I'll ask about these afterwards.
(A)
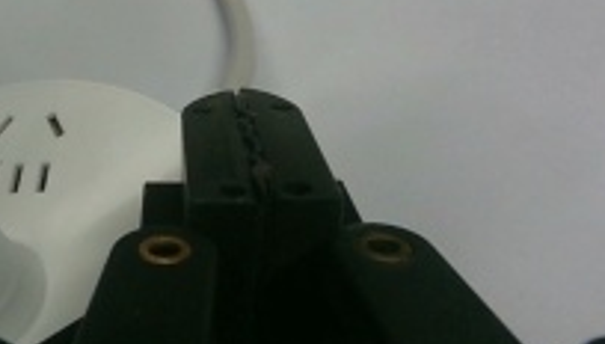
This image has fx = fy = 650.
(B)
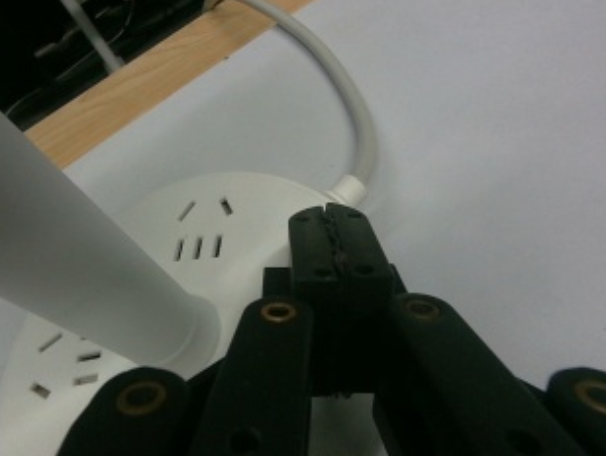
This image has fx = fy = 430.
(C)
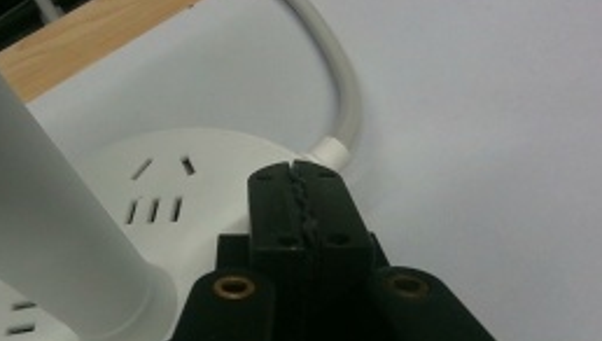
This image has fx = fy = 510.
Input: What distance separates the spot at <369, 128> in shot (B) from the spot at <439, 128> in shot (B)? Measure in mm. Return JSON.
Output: {"estimate_mm": 27}
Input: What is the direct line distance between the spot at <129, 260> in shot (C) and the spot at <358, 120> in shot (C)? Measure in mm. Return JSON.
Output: {"estimate_mm": 100}
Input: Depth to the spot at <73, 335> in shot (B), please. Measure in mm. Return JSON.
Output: {"estimate_mm": 121}
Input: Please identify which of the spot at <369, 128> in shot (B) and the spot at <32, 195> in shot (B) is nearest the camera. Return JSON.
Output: {"estimate": "spot at <32, 195> in shot (B)"}
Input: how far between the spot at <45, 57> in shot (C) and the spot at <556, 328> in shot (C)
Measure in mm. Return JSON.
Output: {"estimate_mm": 273}
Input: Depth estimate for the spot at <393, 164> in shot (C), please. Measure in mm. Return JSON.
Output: {"estimate_mm": 164}
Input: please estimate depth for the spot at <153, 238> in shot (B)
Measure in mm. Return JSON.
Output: {"estimate_mm": 134}
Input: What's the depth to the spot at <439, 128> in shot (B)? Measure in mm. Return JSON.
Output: {"estimate_mm": 167}
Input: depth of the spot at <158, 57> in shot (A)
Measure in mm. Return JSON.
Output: {"estimate_mm": 194}
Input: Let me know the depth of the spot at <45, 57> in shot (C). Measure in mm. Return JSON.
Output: {"estimate_mm": 275}
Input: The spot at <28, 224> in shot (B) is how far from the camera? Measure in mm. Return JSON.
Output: {"estimate_mm": 62}
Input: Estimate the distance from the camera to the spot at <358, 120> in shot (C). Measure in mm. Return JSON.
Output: {"estimate_mm": 176}
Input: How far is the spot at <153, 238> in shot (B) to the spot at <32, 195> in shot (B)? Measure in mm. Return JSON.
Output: {"estimate_mm": 74}
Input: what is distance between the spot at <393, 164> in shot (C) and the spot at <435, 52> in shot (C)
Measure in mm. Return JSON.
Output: {"estimate_mm": 53}
